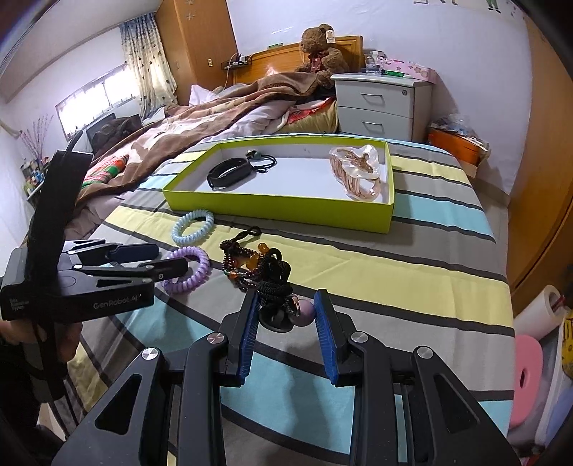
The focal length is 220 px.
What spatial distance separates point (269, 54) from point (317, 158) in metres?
1.802

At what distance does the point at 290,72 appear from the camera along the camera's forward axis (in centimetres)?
97.0

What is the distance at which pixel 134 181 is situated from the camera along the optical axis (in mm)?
558

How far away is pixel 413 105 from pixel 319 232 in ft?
2.852

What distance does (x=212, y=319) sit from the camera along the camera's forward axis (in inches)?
6.13

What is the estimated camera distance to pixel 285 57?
4.258 feet

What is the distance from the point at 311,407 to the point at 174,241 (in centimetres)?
21.2

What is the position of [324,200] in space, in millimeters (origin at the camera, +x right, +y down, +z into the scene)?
(34, -34, 182)

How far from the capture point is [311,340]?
13.4 cm

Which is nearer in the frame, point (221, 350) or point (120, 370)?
point (221, 350)

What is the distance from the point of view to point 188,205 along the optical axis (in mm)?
256

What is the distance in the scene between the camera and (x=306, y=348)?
0.429 ft

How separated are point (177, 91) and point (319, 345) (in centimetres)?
295.7

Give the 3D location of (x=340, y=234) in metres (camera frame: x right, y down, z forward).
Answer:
(0.050, -0.006, 0.196)

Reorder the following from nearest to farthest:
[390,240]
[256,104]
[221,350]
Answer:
1. [221,350]
2. [390,240]
3. [256,104]

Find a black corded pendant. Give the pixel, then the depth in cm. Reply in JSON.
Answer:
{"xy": [279, 283], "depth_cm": 11.7}

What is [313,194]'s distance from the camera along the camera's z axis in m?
0.242

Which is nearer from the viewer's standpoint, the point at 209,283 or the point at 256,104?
the point at 209,283
